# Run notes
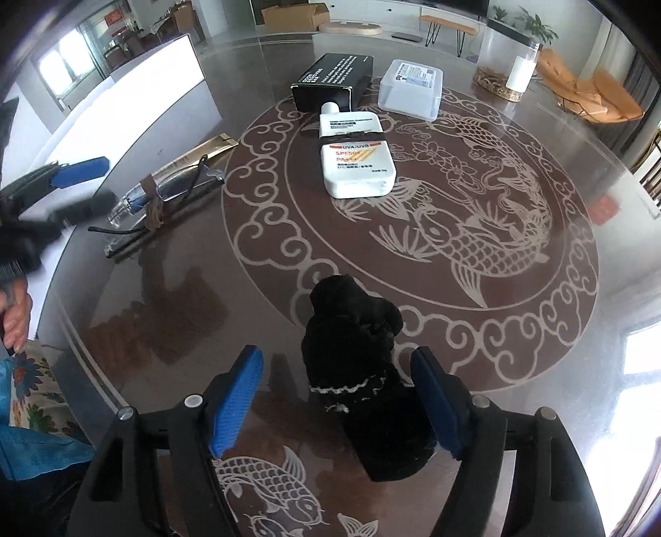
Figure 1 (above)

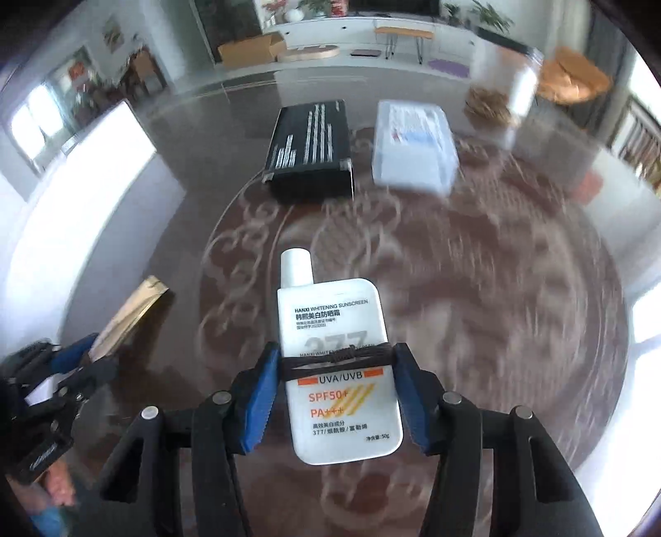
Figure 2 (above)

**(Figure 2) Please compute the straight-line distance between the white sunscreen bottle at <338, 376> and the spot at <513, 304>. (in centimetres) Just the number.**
12.0

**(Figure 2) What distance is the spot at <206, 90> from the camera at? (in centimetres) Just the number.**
36.3

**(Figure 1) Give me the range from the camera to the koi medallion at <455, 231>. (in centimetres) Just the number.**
16.0

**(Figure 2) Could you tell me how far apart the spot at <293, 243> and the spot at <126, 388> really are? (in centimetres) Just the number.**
17.5

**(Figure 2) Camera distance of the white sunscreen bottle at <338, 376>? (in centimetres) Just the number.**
10.2

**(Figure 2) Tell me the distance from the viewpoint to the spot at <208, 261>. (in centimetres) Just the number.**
17.1

